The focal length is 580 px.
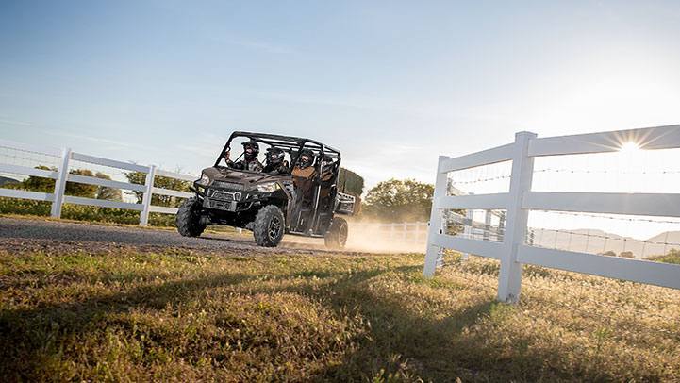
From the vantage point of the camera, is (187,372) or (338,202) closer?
(187,372)

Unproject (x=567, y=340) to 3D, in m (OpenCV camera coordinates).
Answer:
(1.76, 1.15, 4.46)

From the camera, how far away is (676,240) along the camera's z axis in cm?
634

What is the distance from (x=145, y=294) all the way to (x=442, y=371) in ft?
8.06

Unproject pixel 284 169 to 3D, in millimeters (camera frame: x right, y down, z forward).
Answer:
(-1108, -442, 11461)

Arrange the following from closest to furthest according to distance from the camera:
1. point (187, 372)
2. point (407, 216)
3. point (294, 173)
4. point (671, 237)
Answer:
point (187, 372), point (671, 237), point (294, 173), point (407, 216)

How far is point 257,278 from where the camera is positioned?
5.83 metres

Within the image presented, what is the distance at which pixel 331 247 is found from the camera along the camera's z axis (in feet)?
46.2

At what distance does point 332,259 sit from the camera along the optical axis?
9328 mm

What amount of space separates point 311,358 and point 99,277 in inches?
95.2

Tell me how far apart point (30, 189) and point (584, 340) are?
21.5 meters

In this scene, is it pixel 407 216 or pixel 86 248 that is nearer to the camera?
pixel 86 248

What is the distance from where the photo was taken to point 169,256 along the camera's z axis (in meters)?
7.38

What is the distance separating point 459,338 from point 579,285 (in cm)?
564

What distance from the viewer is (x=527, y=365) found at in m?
3.86

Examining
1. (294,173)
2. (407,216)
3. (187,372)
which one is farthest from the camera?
(407,216)

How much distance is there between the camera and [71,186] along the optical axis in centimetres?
2177

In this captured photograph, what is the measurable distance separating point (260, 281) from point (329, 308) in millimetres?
1166

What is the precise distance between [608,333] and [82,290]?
14.4ft

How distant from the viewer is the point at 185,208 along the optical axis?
37.6 feet

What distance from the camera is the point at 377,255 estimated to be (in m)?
12.7

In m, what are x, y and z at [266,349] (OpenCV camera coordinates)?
(-0.47, 1.01, 3.67)

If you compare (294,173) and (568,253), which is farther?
(294,173)
